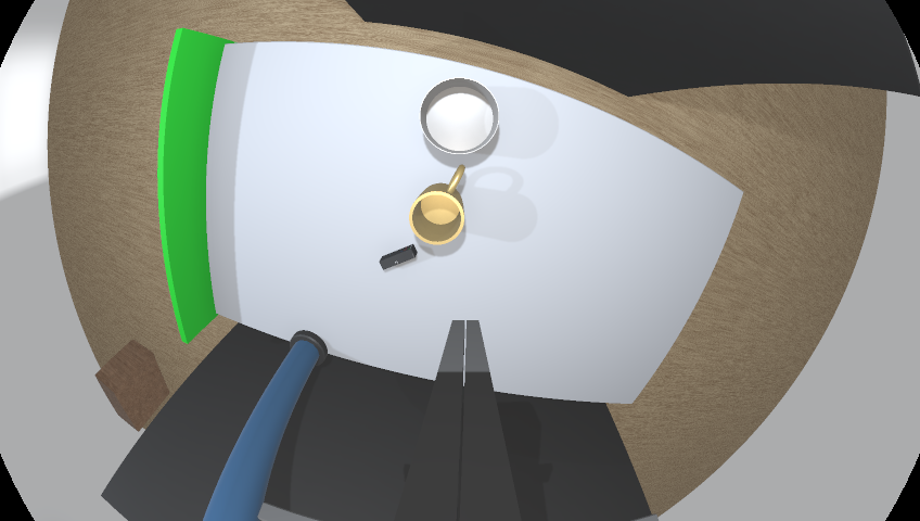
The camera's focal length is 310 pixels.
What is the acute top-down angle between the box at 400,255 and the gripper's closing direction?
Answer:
22 degrees
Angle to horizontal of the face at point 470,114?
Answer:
0 degrees
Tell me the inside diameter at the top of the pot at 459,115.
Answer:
106 millimeters
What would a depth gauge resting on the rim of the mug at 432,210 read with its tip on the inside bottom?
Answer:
84 millimeters
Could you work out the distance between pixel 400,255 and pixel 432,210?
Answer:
93 millimeters
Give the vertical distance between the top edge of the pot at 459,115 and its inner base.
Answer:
70 millimeters
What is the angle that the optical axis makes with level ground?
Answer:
67 degrees
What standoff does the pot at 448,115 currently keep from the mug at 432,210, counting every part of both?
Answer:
17 millimeters
